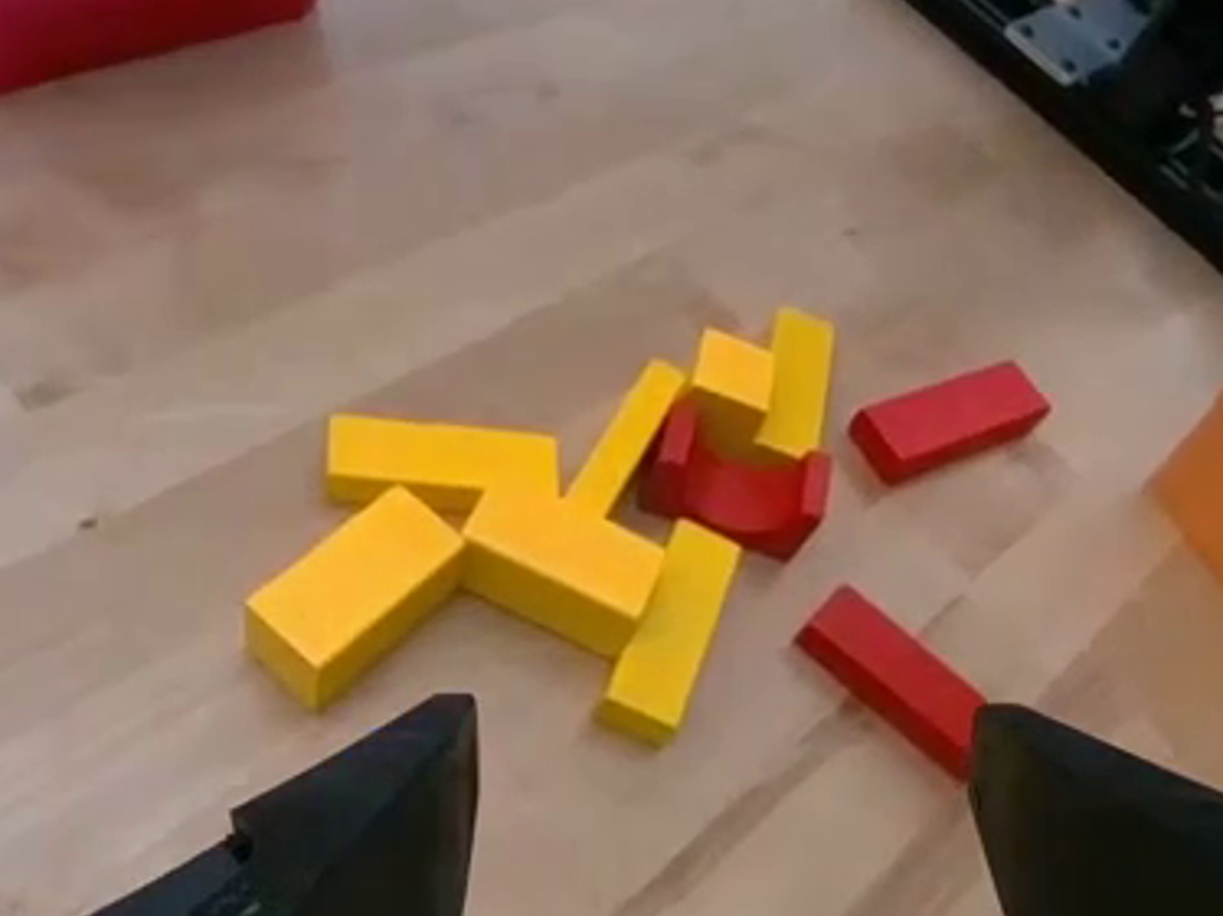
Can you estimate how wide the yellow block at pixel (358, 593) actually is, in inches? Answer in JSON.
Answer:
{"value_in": 1.4}
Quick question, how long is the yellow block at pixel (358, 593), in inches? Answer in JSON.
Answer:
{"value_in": 2.6}
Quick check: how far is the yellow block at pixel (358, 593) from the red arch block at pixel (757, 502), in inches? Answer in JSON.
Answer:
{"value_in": 5.9}
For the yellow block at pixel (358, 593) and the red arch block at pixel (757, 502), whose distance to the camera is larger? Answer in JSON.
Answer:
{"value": "red arch block"}
